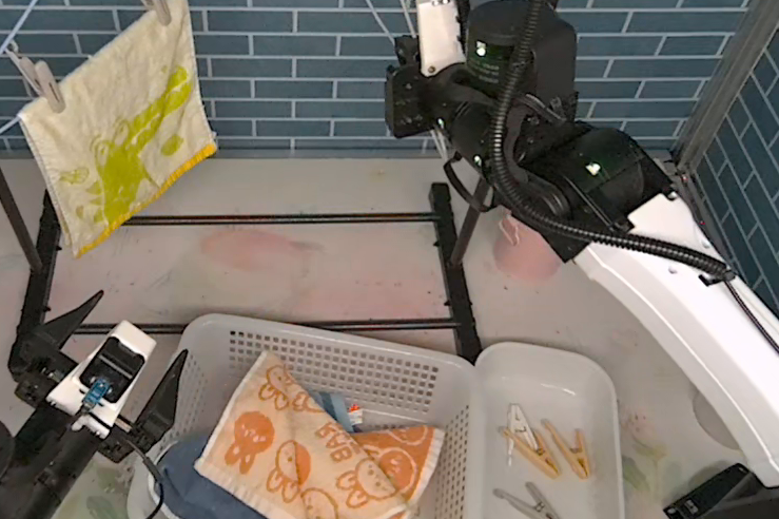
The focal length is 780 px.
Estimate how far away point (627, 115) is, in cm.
122.4
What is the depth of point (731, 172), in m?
1.171
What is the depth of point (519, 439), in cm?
92.3
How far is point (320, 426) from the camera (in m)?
0.861
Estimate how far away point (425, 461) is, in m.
0.854
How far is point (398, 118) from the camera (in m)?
0.636
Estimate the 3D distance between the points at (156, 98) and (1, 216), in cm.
26.2
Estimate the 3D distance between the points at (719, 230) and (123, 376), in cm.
104.2
